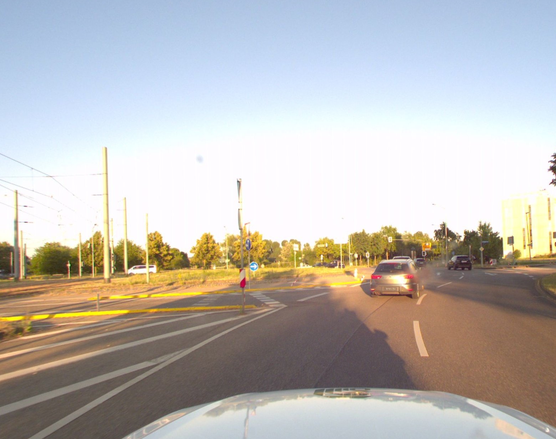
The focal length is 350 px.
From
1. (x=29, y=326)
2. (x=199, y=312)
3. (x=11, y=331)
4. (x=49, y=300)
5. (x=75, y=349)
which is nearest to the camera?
(x=75, y=349)

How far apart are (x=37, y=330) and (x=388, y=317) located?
776 cm

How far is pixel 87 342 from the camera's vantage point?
6.80 meters

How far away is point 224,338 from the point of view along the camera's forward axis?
6.60 m

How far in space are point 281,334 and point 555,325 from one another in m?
5.84

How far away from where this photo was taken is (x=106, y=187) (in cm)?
2436

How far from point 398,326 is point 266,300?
238 inches

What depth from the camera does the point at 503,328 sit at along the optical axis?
633cm

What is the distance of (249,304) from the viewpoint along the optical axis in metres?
10.8

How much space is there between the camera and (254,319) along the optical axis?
8.66 m

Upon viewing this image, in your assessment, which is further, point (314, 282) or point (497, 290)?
point (314, 282)

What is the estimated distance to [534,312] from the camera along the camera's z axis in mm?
7939

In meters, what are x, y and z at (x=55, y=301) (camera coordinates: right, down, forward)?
(-8.31, 3.19, 14.69)

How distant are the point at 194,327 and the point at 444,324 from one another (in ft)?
18.1

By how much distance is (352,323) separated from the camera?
7572mm

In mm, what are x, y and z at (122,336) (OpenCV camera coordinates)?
(-2983, 2303, 7230)

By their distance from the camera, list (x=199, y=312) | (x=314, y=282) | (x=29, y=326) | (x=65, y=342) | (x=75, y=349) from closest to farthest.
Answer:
(x=75, y=349), (x=65, y=342), (x=29, y=326), (x=199, y=312), (x=314, y=282)

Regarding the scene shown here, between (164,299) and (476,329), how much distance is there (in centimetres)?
1105

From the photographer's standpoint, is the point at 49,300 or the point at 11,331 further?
the point at 49,300

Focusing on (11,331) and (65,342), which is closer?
(65,342)

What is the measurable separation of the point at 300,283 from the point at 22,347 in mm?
14229

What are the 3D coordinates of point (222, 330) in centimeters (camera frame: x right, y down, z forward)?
(-110, 230, 728)

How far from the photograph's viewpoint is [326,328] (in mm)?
7166
